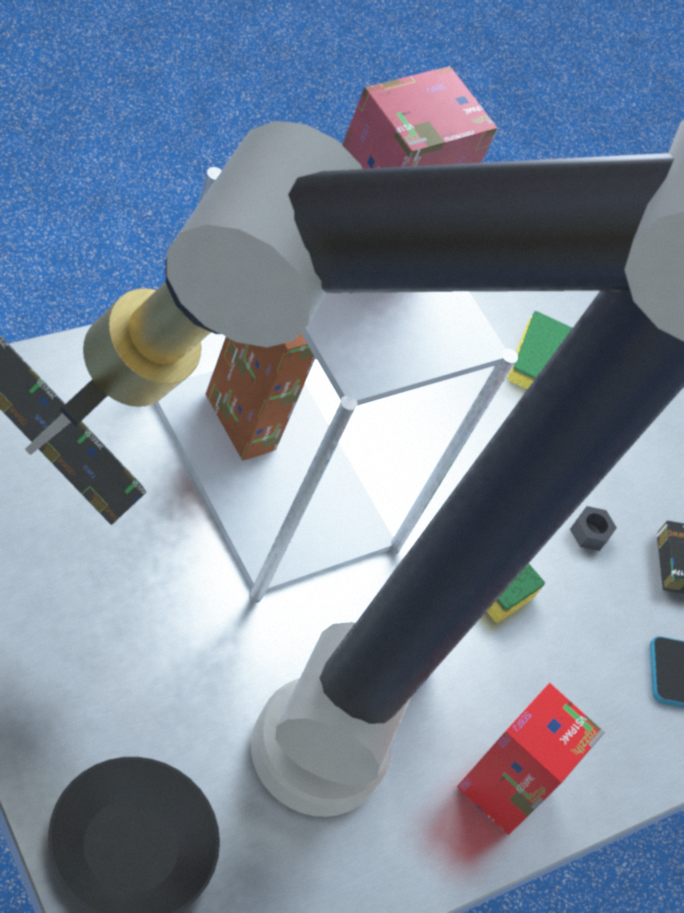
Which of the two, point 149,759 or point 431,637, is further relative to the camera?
point 149,759

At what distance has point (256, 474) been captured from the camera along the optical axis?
154.7 centimetres

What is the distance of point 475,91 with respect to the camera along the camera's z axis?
9.948 ft

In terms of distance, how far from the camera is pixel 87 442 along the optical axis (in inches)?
45.41

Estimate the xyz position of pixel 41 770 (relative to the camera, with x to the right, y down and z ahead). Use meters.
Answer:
(-0.255, 0.266, 1.335)

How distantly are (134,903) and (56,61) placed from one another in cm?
185.3

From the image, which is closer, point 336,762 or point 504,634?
point 336,762

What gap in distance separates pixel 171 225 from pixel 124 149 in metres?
0.18

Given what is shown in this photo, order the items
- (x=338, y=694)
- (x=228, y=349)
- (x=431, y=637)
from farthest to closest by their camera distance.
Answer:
(x=228, y=349) → (x=338, y=694) → (x=431, y=637)

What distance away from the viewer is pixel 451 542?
1064mm

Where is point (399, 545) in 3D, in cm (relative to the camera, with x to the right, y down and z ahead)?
(5.6, 8.7, 153.9)

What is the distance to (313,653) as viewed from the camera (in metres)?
1.33

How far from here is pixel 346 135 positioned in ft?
4.00

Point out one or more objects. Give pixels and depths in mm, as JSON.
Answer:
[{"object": "nut", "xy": [598, 522], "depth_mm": 1633}, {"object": "plate", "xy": [134, 837], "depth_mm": 1321}]

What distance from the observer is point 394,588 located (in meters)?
1.15

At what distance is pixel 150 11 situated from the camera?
290.6 centimetres

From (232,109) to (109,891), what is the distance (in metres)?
1.82

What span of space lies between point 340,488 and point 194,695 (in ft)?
0.89
